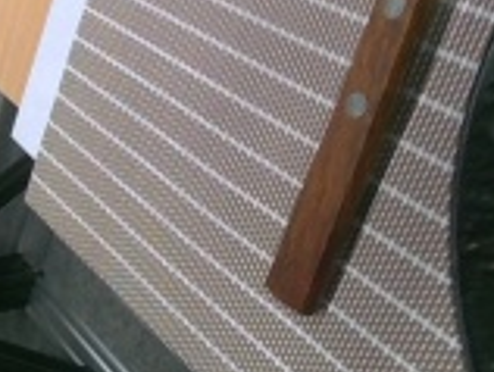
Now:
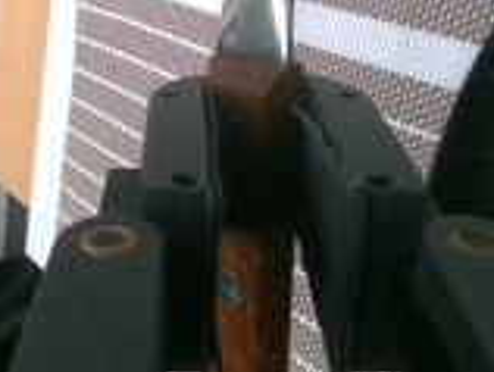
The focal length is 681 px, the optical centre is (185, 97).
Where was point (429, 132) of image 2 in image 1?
[486, 10]
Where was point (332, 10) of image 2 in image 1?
out of view
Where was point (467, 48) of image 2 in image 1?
out of view
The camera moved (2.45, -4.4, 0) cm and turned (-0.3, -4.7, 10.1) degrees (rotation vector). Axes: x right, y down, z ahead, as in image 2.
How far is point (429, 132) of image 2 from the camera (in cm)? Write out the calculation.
Same point in image 1: (486, 10)
Lens distortion: small
With the camera's turn undone = (486, 10) rotated by (0.3, 4.7, -10.1) degrees = (534, -56)
Parallax in y = -56 - 132 = -188 px
Pixels from centre = -56 - 97 = -153 px
Depth = (focal length * move down - pixels from centre * move ahead) / parallax = (681 * (-4.4) - (-153) * 0) / (-188) = (-2996.4 - 0) / (-188) = -2996.4 / (-188) = 15.9 cm
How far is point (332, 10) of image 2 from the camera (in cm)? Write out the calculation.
Same point in image 1: out of view, so can't triangulate
Depth ~ 17.7 cm
